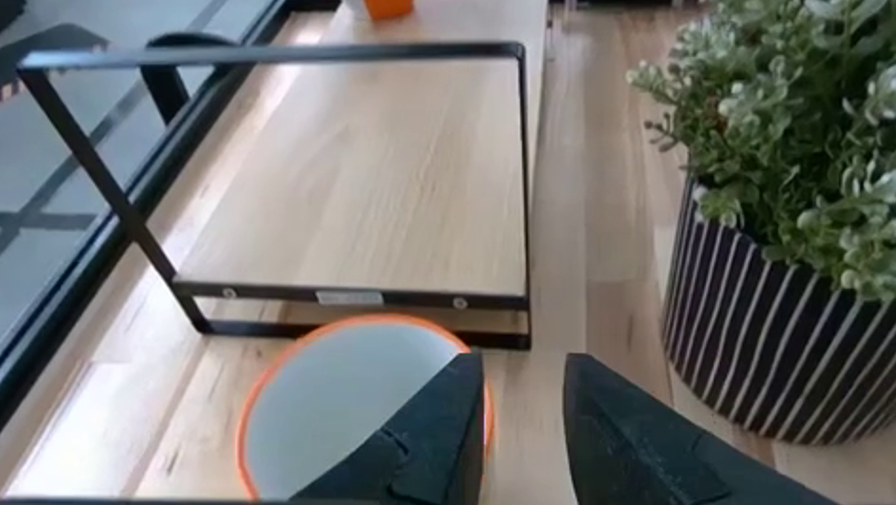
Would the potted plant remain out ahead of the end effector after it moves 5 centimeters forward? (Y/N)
Y

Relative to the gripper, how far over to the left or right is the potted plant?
right by 11.0 centimeters

